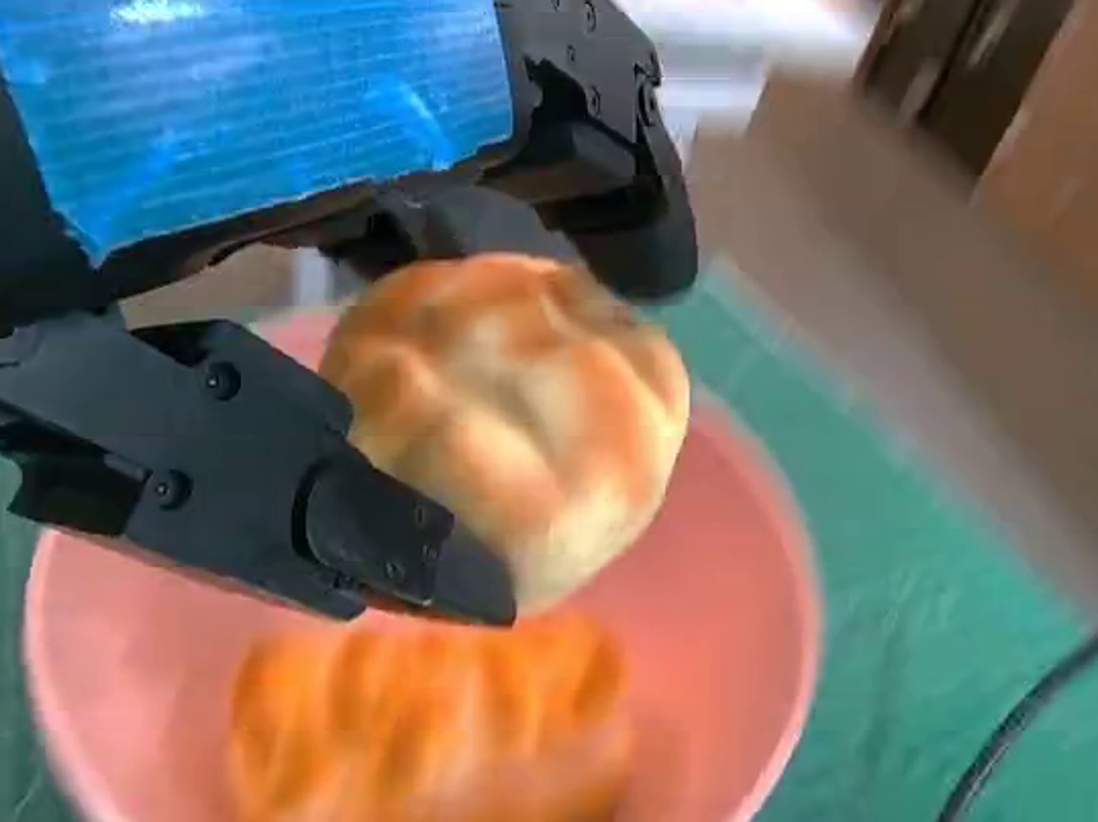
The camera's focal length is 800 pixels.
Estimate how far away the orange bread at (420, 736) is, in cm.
20.0
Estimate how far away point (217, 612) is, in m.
0.222
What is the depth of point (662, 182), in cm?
14.0
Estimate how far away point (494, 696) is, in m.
0.204
